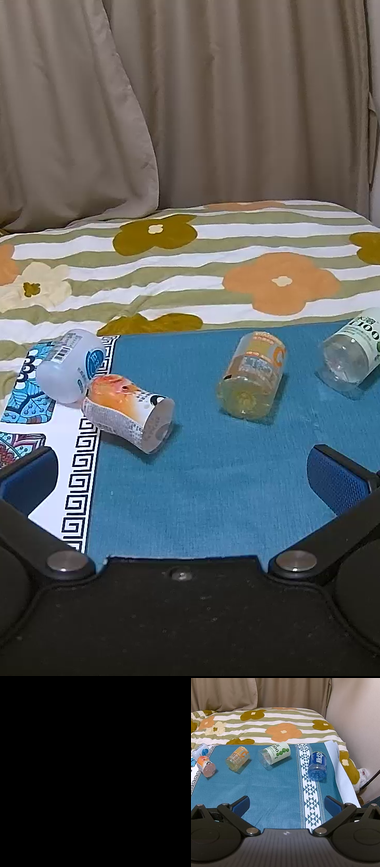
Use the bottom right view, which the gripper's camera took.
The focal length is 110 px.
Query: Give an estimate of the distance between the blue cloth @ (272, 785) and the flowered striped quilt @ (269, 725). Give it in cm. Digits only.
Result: 75.9
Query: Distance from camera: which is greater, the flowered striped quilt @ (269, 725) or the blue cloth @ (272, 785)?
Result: flowered striped quilt
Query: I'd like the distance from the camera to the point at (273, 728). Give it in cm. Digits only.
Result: 93.6
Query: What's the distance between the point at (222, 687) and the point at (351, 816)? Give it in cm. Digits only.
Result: 166.2
